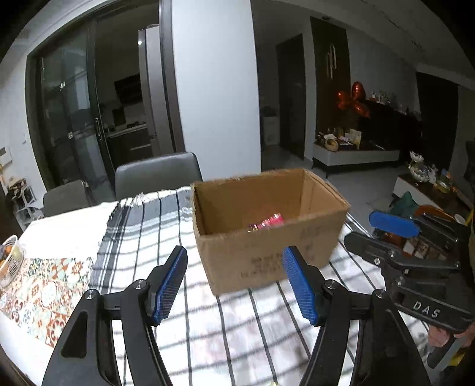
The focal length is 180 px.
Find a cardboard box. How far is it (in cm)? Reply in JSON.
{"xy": [240, 257], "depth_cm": 24.0}
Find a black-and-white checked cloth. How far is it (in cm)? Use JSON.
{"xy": [246, 337], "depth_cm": 22.6}
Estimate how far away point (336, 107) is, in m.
2.041
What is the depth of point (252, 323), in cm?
24.6
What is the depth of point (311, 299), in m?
0.070
